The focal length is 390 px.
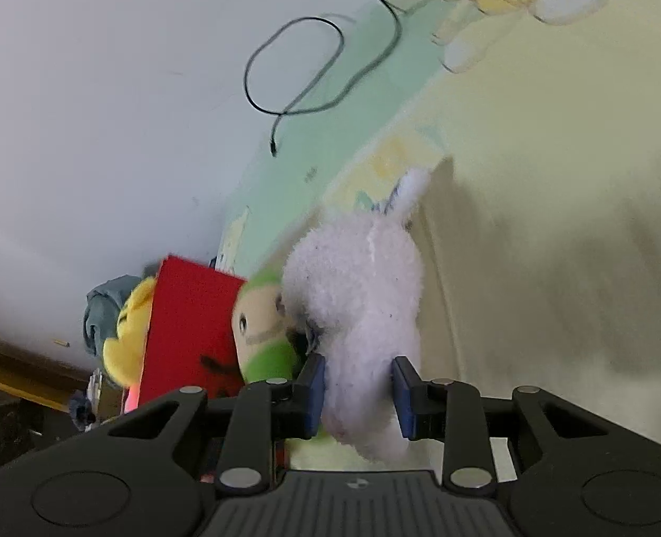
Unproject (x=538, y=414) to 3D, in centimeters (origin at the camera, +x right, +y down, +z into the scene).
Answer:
(4.4, 3.1, 7.2)

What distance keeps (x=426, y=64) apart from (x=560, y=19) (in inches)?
5.56

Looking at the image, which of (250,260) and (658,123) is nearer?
(658,123)

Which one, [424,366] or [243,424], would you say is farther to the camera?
[424,366]

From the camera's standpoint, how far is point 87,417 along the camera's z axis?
119.9 cm

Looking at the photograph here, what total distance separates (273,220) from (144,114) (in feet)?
1.164

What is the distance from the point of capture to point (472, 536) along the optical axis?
43 millimetres

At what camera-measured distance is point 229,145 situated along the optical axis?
27.91 inches

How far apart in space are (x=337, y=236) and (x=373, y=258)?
22 millimetres

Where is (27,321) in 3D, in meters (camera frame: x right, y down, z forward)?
(-1.385, 0.235, 1.410)

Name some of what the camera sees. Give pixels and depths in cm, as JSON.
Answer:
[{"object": "yellow plush", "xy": [128, 332], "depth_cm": 30.2}, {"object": "white plush toy", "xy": [360, 306], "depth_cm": 14.5}, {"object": "red box", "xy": [185, 326], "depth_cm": 31.6}]

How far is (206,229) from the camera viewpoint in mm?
917

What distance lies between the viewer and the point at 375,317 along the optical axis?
0.142 m

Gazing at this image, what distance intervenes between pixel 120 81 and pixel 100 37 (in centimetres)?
9.5

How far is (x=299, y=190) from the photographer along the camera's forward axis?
48.2 centimetres

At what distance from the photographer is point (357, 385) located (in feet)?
0.426

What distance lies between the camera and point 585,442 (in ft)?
0.186

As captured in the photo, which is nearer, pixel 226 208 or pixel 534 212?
pixel 534 212
